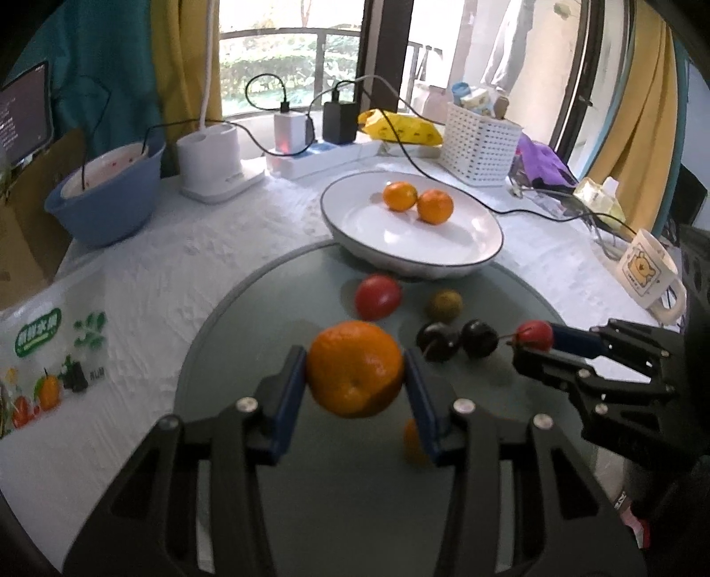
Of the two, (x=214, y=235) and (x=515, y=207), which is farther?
(x=515, y=207)

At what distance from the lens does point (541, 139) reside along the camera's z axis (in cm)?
115.1

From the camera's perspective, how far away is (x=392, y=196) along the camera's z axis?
269mm

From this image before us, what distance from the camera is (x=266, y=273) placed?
21.2cm

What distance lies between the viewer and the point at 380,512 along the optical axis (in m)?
0.104

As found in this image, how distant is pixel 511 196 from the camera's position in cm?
37.1

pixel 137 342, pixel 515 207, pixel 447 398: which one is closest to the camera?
pixel 447 398

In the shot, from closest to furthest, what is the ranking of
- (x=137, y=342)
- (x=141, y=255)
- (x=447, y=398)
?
(x=447, y=398) < (x=137, y=342) < (x=141, y=255)

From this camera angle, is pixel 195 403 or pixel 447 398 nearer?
pixel 447 398

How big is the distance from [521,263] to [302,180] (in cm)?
28.5

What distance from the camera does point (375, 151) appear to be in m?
0.412

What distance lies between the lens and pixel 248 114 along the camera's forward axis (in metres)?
1.410

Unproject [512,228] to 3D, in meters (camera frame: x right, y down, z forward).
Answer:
(0.205, -0.076, 0.303)

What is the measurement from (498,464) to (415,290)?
6.62 inches

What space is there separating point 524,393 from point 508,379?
1.7 cm

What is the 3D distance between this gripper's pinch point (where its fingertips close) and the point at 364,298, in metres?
0.054

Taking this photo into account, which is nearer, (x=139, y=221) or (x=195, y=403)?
(x=195, y=403)

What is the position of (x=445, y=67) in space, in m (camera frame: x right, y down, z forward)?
(0.722, -1.723, 1.524)

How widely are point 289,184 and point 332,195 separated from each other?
9.8cm

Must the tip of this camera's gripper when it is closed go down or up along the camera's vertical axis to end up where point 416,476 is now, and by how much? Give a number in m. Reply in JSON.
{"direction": "down", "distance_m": 0.068}

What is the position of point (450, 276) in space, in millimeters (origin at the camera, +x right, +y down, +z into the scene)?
(74, -8, 200)

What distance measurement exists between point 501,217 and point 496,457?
342 millimetres

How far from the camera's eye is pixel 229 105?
53.40 inches

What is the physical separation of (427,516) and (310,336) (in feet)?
0.441

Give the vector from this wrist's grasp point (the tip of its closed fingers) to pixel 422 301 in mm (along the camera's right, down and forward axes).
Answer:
(53, -24, 75)

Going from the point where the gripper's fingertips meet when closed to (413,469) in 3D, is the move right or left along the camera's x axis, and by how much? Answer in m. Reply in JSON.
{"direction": "right", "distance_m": 0.033}

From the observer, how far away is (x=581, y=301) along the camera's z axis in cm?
22.5
